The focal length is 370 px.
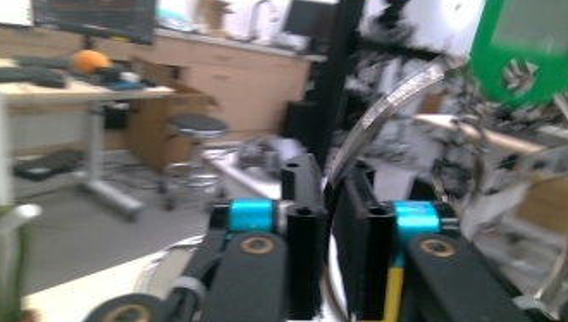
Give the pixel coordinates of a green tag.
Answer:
[543,23]

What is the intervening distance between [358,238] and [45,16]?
1.834m

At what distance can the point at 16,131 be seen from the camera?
64.05 inches

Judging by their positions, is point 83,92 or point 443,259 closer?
point 443,259

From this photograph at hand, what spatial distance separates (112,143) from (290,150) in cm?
119.5

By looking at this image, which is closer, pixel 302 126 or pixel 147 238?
pixel 147 238

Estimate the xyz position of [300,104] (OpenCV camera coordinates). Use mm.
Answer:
(151, -517, 3434)

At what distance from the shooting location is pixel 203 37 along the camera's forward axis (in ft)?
9.320

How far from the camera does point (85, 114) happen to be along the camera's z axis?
1830mm

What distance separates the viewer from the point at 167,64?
2653 mm

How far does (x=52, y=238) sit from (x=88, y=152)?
1.646 feet

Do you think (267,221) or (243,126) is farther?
(243,126)

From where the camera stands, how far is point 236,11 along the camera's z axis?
3413 mm

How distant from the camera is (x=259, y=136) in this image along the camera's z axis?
3.548m

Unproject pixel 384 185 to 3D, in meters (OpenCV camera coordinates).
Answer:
(0.821, 0.198, 3.036)

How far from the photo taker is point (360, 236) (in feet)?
0.249

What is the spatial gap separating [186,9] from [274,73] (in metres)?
0.908

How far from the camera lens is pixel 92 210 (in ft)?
5.886
